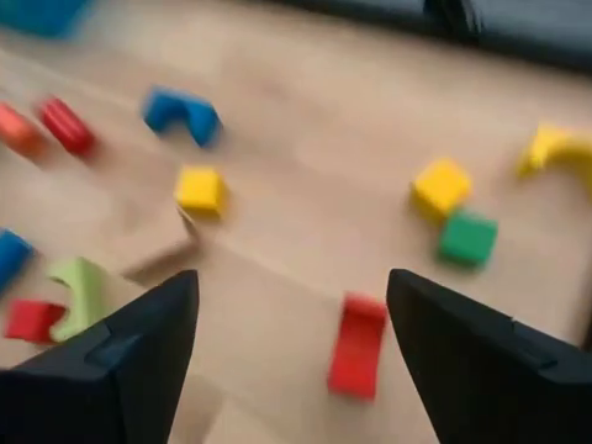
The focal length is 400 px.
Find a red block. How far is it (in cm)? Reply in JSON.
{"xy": [358, 345], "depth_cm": 26.7}
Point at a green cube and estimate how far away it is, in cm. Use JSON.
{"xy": [469, 237], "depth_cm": 26.1}
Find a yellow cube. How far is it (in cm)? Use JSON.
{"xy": [443, 186], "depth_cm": 27.8}
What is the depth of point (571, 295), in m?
0.262
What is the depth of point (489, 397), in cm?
7.2
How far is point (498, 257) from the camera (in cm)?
27.8
